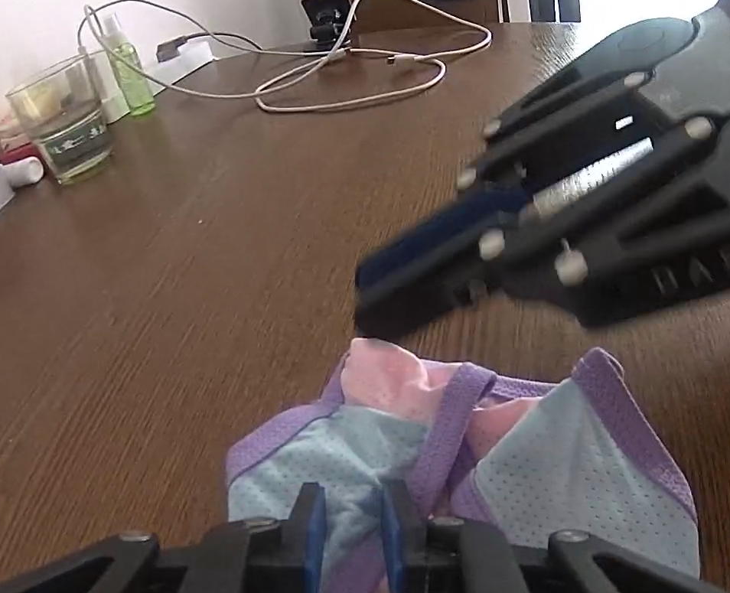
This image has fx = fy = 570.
Question: What is the depth value of the point at [189, 272]?
A) 4.0 cm
B) 15.4 cm
C) 30.0 cm
D) 7.8 cm
Answer: C) 30.0 cm

Question: What distance is the point at [503, 474] from the camera at?
A) 15.1 cm
B) 71.7 cm
C) 32.8 cm
D) 156.4 cm
Answer: A) 15.1 cm

Question: Determine whether the point at [244, 54] is positioned at a distance of less than 45 cm from the camera.
A) Yes
B) No
Answer: B) No

Question: How far from the camera would you say the point at [255, 545] is?
A) 9.4 cm
B) 35.5 cm
C) 68.9 cm
D) 18.3 cm
Answer: A) 9.4 cm

Question: Who is nearer to the camera, the point at [291, 551] or the point at [639, 172]?
A) the point at [291, 551]
B) the point at [639, 172]
Answer: A) the point at [291, 551]

Question: what depth is the point at [701, 78] at
A) 6.1 cm
B) 13.2 cm
C) 9.0 cm
Answer: B) 13.2 cm

